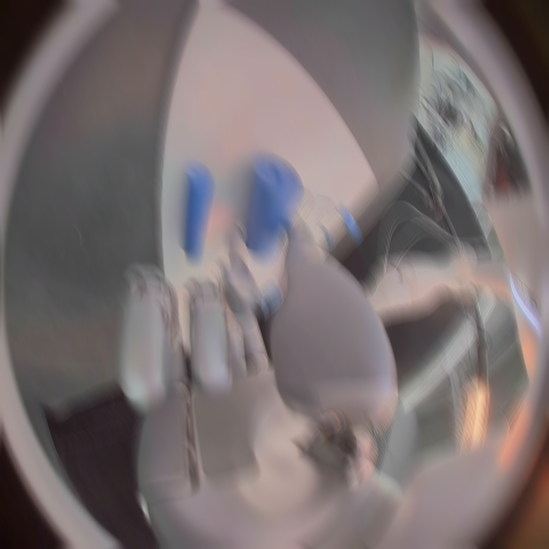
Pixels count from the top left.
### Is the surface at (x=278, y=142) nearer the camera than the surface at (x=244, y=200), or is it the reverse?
Between the surface at (x=278, y=142) and the surface at (x=244, y=200), the lens is nearest to the surface at (x=278, y=142).

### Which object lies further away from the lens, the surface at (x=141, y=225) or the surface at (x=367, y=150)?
From the camera's viewpoint, the farther of the surface at (x=141, y=225) and the surface at (x=367, y=150) is the surface at (x=367, y=150).

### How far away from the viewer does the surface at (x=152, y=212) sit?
The surface at (x=152, y=212) is at a depth of 76 mm.

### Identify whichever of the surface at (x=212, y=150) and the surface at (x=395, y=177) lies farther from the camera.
In terms of distance to the camera, between the surface at (x=212, y=150) and the surface at (x=395, y=177) the larger belongs to the surface at (x=395, y=177).

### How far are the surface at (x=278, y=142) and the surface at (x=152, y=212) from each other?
The Euclidean distance from the surface at (x=278, y=142) to the surface at (x=152, y=212) measures 89 mm.

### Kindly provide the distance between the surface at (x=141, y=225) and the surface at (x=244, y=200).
The surface at (x=141, y=225) and the surface at (x=244, y=200) sit about 75 mm from each other.

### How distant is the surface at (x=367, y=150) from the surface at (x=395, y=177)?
In the real scene, the surface at (x=395, y=177) and the surface at (x=367, y=150) are separated by 370 mm, point to point.

